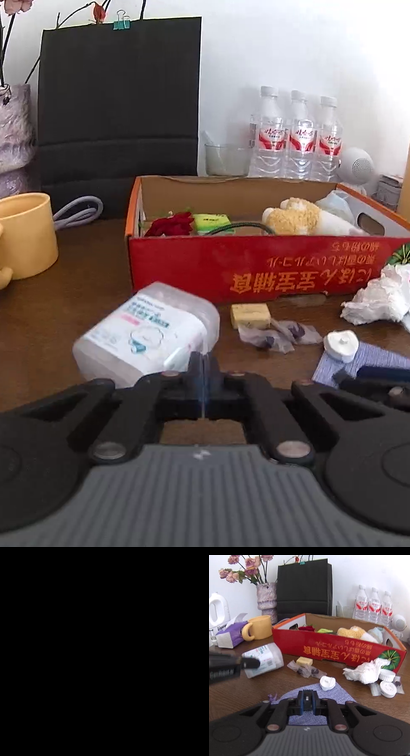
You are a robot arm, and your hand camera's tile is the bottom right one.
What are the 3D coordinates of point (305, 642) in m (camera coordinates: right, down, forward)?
(-0.009, -0.030, 0.263)

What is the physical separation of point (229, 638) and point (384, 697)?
18.47 inches

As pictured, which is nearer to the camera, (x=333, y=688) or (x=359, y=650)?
(x=333, y=688)

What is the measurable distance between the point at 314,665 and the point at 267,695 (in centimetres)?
12.1

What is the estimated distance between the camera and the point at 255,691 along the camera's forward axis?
18.9 centimetres

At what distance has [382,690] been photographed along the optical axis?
177 mm

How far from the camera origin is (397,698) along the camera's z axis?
0.164m

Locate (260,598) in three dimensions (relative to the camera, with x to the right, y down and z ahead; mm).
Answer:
(-256, -311, 518)

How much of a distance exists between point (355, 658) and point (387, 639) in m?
0.190

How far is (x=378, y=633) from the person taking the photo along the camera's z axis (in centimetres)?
31.4

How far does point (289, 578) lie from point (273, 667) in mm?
446

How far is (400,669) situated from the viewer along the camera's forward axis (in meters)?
0.245

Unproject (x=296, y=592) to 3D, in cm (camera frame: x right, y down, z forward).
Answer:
(-5.5, -28.9, 46.4)

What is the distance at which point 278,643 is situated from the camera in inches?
11.46

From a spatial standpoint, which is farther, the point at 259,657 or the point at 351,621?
the point at 351,621

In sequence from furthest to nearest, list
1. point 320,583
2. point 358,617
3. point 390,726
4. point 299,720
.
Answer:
1. point 358,617
2. point 320,583
3. point 299,720
4. point 390,726

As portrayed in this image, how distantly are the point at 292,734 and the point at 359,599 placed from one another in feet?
1.781

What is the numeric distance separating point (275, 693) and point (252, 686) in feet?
0.183

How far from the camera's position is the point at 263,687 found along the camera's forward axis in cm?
19.8

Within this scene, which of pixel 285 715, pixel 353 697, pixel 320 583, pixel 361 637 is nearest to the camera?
pixel 285 715

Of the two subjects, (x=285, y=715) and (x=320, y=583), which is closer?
(x=285, y=715)

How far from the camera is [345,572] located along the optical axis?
0.432 metres

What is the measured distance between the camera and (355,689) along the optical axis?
193mm
